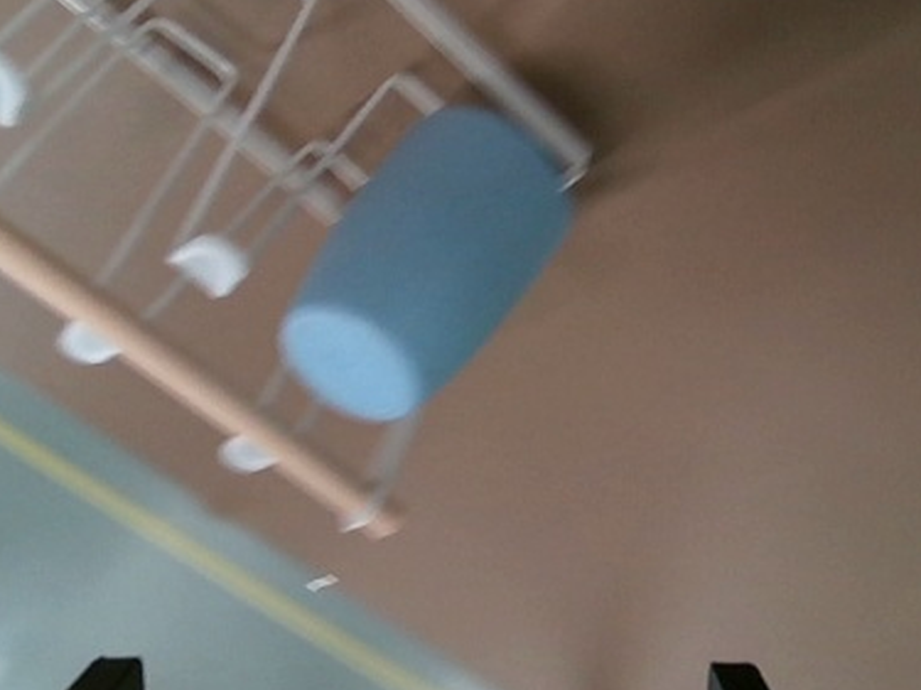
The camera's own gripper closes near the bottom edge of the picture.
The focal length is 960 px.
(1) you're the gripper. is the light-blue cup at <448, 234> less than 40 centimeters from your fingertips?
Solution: Yes.
